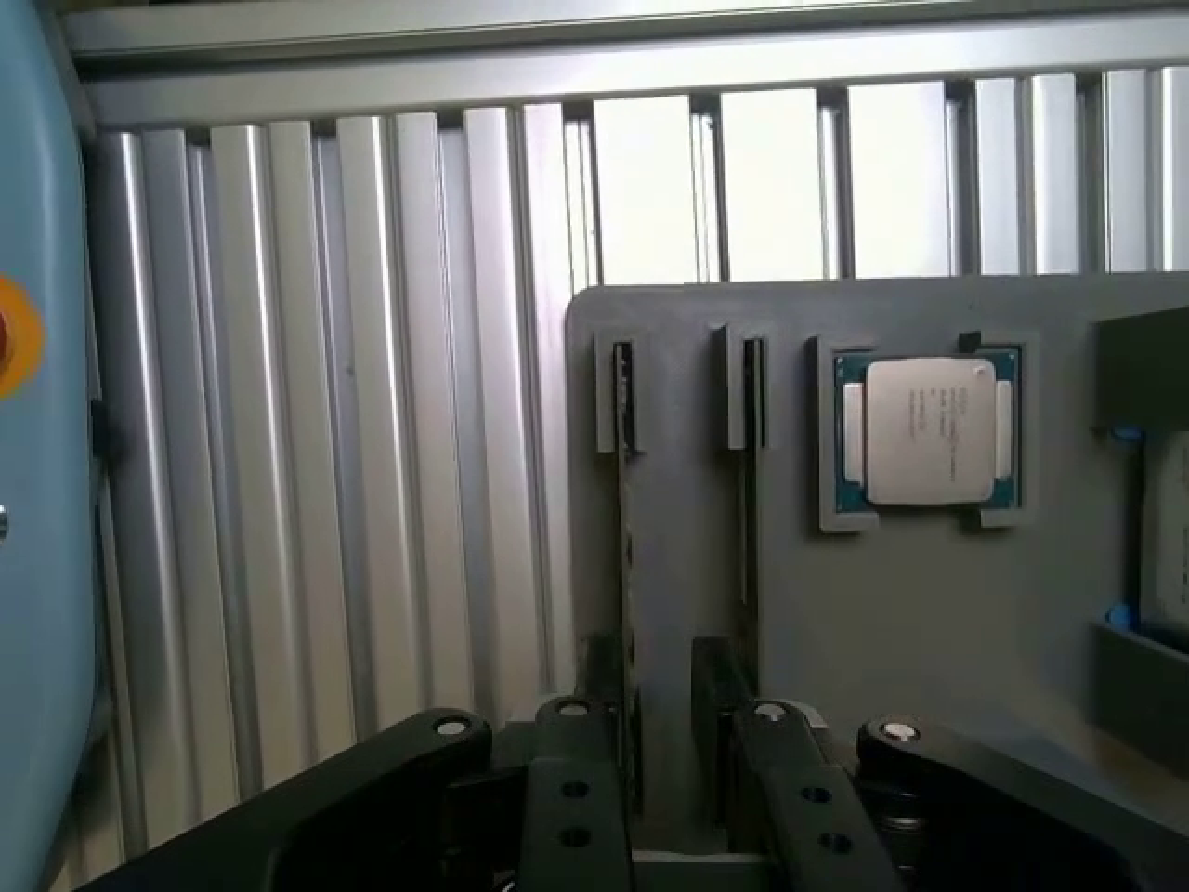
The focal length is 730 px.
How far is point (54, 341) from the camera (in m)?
0.193
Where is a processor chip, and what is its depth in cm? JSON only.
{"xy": [931, 432], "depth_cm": 20.9}
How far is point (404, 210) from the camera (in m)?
0.231
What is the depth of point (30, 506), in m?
0.195
